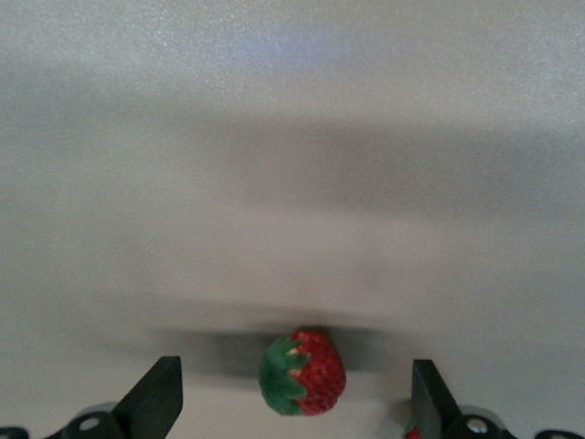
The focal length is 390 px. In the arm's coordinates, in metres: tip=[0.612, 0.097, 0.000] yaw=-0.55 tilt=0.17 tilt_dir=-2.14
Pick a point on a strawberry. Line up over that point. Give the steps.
Strawberry: pixel (302, 380)
Spot straight below the gripper: (301, 367)
Offset right in the picture ≈ 0.002 m
Offset up in the picture ≈ 0.013 m, ignoring height (the point only appears below the landing spot because of the viewpoint)
Picture right, in the arm's axes = (cos(yaw), sin(yaw)) = (cos(-0.55), sin(-0.55)) = (0.853, -0.523)
Picture up, in the arm's axes = (-sin(yaw), cos(yaw)) = (0.523, 0.853)
Move = offset right × picture right + offset up × picture up = 0.002 × (0.853, -0.523) + 0.013 × (0.523, 0.853) = (0.009, 0.010) m
Goal = tip + move = (0.612, 0.097) + (0.009, 0.010) = (0.621, 0.107) m
Length of the move = √(0.009² + 0.010²) = 0.013 m
Lined up to begin with (within 0.02 m)? 0.013 < 0.02, so yes
